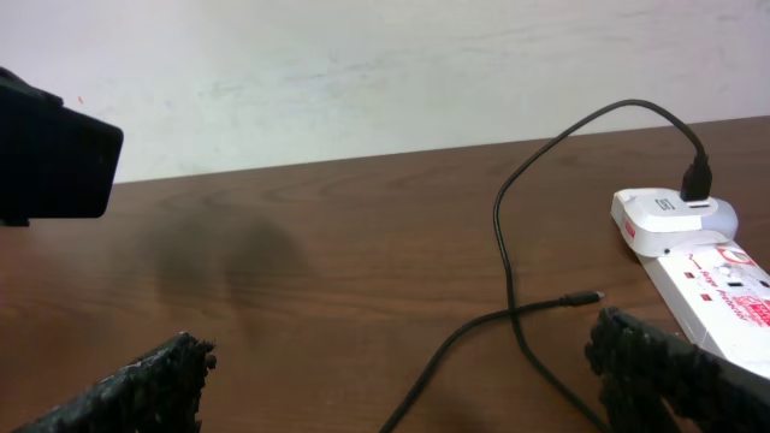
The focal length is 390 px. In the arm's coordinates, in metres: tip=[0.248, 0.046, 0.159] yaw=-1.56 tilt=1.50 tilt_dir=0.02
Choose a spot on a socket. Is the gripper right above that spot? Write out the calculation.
Socket: at (710, 260)
Going straight down, the gripper lands: below the picture
Gap right in the picture ~ 0.220 m
Gap up in the picture ~ 0.166 m
Picture right, in the arm's axes = (cos(yaw), sin(yaw)) = (cos(-1.56), sin(-1.56)) = (0.011, -1.000)
Picture up, in the arm's axes = (-sin(yaw), cos(yaw)) = (1.000, 0.011)
Move = gap right * picture right + gap up * picture up = 0.220 * (0.011, -1.000) + 0.166 * (1.000, 0.011) = (0.168, -0.218) m
Target = tip + move = (0.248, 0.046) + (0.168, -0.218) = (0.416, -0.172) m
Length of the move = sqrt(0.168**2 + (-0.218)**2) = 0.275 m
Lined up (within 0.02 m)? 0.275 >= 0.02, so no
